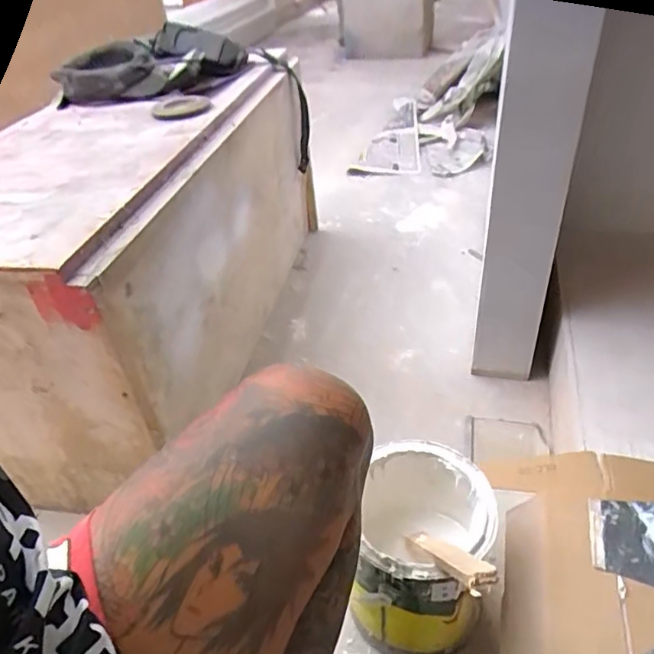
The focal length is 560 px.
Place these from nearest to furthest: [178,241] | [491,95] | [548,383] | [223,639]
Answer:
1. [223,639]
2. [178,241]
3. [548,383]
4. [491,95]

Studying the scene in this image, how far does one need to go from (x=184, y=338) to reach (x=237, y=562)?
453 mm

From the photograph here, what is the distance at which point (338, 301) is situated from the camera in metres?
1.227

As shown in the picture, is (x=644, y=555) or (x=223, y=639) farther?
(x=644, y=555)

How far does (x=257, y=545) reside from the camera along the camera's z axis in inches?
14.65

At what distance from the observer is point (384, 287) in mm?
1342

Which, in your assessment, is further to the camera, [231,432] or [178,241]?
[178,241]

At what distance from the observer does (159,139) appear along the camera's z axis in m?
0.817

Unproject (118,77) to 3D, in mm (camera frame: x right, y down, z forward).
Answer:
(-373, -446, 997)

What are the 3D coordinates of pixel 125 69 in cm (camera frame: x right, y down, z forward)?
(-36.2, -46.2, 100.4)

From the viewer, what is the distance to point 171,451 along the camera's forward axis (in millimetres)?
404

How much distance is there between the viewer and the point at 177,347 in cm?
75.7

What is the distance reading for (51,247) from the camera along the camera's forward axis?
0.573 m

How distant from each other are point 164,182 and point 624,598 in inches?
27.46

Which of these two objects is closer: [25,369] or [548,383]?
[25,369]

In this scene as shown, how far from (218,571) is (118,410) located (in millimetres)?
363

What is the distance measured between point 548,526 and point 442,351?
42.6cm

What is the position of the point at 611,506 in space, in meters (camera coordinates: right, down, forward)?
(0.315, 0.199, 0.618)

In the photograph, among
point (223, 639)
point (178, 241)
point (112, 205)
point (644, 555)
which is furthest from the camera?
point (178, 241)

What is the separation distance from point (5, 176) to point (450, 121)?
1.523 metres

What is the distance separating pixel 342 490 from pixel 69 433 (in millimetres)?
473

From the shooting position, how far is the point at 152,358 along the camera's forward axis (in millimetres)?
690

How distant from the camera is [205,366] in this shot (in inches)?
34.04
